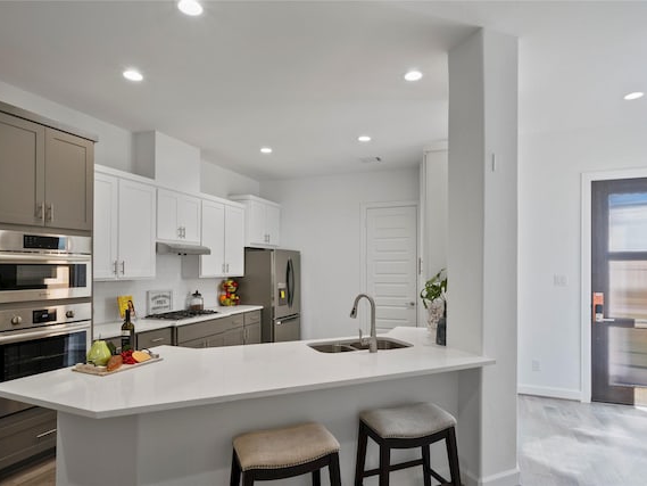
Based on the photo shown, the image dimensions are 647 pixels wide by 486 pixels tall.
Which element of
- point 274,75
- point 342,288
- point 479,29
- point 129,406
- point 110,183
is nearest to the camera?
point 129,406

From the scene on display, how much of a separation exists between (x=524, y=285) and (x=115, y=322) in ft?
13.2

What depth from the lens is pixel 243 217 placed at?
5263 millimetres

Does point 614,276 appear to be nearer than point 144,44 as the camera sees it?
No

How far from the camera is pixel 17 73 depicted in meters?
2.76

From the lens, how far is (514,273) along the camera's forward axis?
91.5 inches

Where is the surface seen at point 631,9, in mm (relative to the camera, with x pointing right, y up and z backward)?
(1602, 1211, -2023)

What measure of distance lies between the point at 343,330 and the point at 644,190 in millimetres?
3861

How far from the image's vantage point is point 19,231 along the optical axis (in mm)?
2557

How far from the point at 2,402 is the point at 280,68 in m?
2.72

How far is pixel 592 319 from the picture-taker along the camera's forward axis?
12.6 feet

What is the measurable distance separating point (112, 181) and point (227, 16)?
188 centimetres

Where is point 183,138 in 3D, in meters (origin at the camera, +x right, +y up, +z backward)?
(-1.45, 1.09, -4.16)

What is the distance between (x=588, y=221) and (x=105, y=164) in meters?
4.65

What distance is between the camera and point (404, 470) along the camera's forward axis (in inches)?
89.4

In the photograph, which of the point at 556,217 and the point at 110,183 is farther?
the point at 556,217

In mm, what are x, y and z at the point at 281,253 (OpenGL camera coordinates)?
(-568, -139, -5405)

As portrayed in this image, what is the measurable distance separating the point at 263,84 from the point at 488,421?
2680 mm

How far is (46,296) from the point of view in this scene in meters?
2.70

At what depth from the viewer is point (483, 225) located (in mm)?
2242

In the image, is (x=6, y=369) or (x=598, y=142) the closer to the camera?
(x=6, y=369)

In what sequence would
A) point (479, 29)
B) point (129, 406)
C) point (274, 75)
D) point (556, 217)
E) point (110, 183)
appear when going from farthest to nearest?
point (556, 217), point (110, 183), point (274, 75), point (479, 29), point (129, 406)

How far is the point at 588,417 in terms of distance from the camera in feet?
11.2
